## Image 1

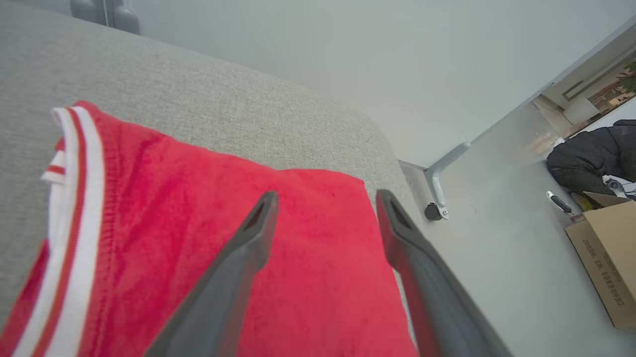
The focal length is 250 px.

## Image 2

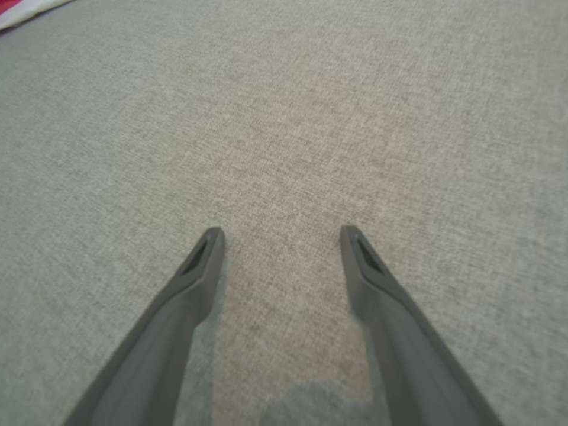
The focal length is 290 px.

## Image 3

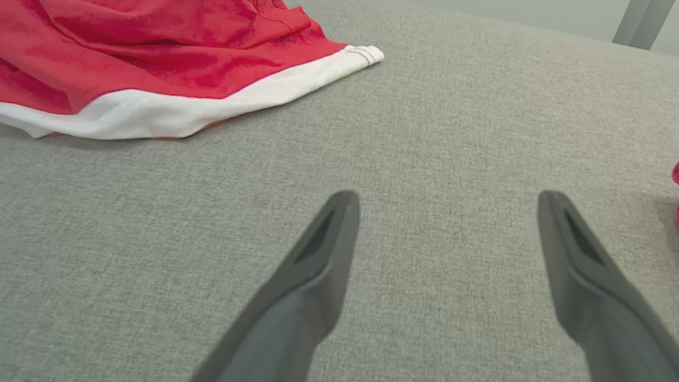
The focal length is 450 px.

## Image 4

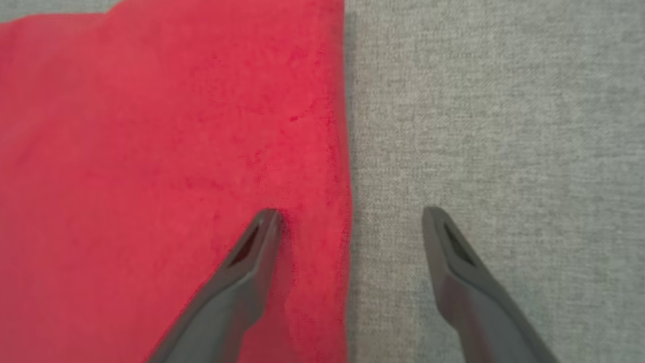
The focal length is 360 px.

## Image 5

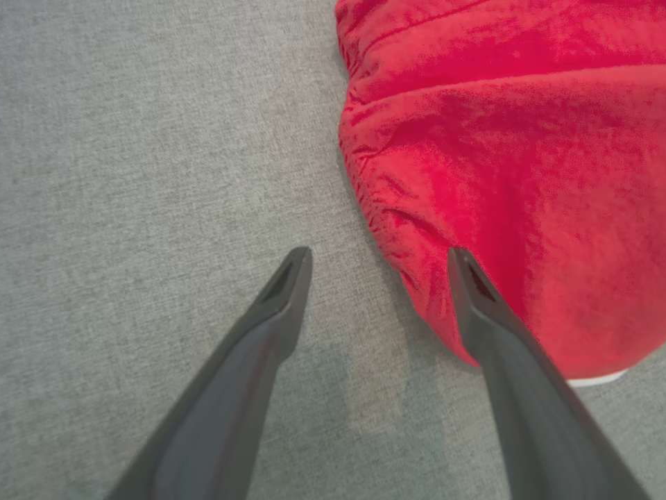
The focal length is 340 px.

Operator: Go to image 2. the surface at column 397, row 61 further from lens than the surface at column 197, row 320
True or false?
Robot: True
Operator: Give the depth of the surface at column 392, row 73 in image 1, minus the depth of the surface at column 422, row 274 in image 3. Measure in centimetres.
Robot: 44.1
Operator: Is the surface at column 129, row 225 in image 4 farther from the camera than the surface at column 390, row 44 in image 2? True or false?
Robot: False
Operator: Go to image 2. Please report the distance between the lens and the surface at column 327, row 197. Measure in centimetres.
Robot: 10.8
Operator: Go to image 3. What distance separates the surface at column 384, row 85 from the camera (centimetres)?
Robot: 31.2
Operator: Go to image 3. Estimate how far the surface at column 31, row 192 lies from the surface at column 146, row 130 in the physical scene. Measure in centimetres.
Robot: 5.8
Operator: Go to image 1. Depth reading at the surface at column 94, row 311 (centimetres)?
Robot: 9.4
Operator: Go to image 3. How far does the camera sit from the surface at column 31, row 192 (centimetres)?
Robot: 24.2
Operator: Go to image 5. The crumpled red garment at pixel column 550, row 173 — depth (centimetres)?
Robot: 10.3
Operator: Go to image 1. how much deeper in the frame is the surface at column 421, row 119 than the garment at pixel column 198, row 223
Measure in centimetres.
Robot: 63.5
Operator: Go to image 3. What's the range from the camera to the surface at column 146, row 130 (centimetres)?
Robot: 26.1
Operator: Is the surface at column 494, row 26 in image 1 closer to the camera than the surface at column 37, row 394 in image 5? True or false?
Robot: False
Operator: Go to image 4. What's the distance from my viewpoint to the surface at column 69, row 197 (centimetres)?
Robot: 11.6
